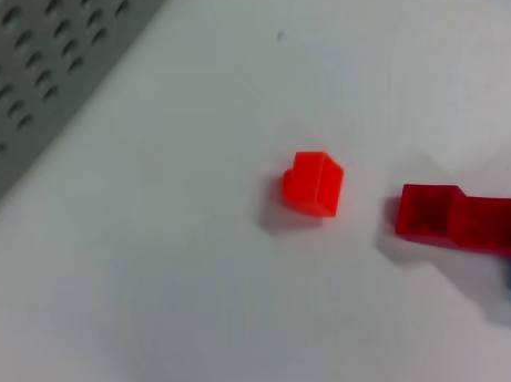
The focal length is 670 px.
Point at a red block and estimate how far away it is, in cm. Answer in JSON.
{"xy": [309, 187], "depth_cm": 19.6}
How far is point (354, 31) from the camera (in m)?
0.22
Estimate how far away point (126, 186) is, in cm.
21.3
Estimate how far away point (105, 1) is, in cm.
16.8
